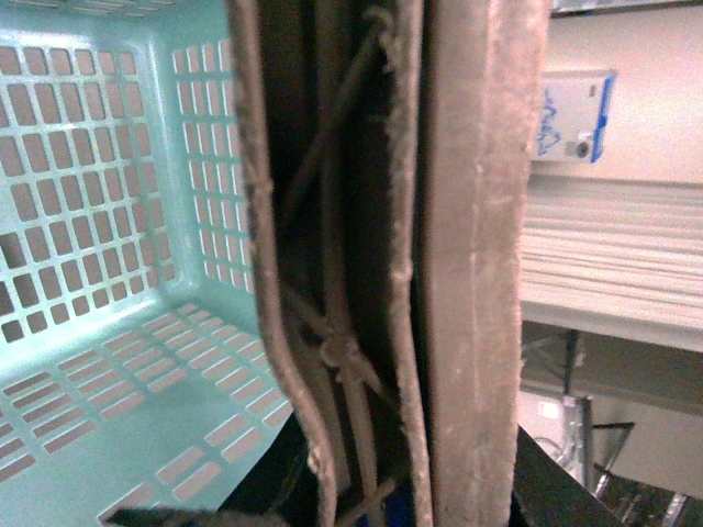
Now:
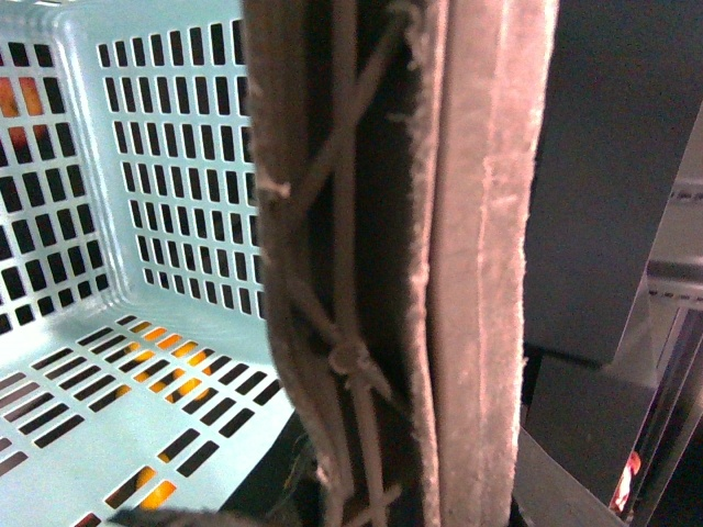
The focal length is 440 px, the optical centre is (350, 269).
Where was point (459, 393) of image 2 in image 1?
moved
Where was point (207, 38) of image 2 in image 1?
out of view
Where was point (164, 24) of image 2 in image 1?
out of view
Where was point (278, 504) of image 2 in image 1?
on the gripper
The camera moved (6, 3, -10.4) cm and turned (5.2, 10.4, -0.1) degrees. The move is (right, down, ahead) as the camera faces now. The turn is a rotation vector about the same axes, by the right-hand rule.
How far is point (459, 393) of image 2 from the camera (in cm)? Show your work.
Same point in image 1: it moved, so can't triangulate
Depth by eye ≈ 8.0 cm
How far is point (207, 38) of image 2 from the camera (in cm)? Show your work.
Same point in image 1: out of view, so can't triangulate
Depth by eye ≈ 26.4 cm
